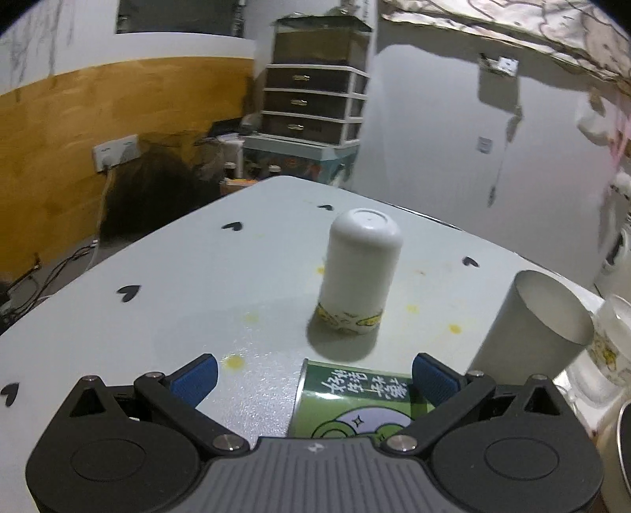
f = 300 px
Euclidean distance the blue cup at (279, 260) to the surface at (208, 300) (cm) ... not found
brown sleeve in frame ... no
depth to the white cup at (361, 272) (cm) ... 24
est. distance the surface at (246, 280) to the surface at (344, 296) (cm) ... 12
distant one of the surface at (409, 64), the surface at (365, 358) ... surface at (409, 64)
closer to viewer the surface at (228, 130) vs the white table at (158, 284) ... white table at (158, 284)
